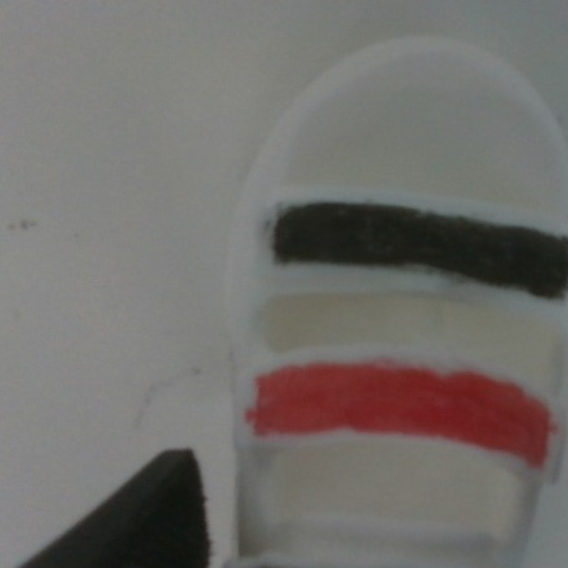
Need to align with the shoe at <406, 363>: what's my horizontal and vertical correction?
[a] 0 centimetres to the left and 3 centimetres up [b] 0 centimetres to the left and 3 centimetres down
[a] 0 centimetres to the left and 3 centimetres up
